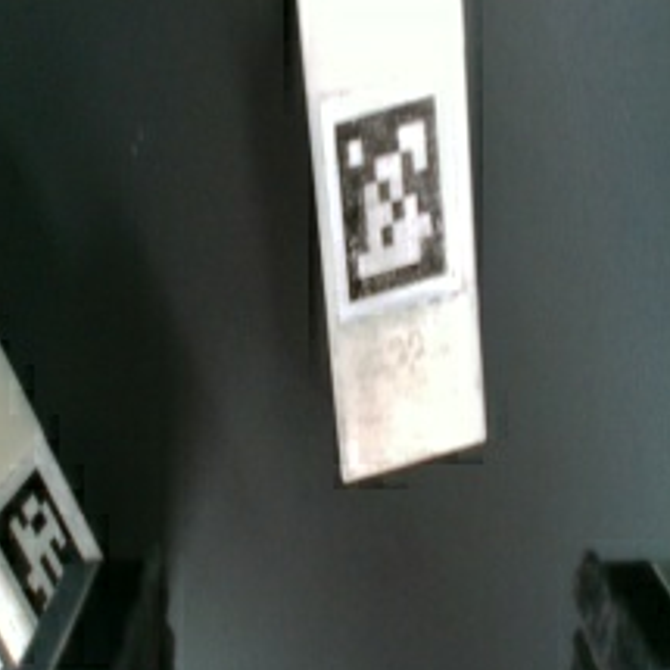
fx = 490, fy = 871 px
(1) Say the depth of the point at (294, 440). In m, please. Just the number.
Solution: 0.133
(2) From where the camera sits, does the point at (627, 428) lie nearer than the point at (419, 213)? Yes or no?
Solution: No
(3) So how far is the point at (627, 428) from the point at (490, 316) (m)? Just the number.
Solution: 0.044
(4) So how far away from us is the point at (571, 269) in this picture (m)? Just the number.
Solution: 0.131
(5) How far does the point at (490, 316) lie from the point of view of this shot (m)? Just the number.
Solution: 0.132
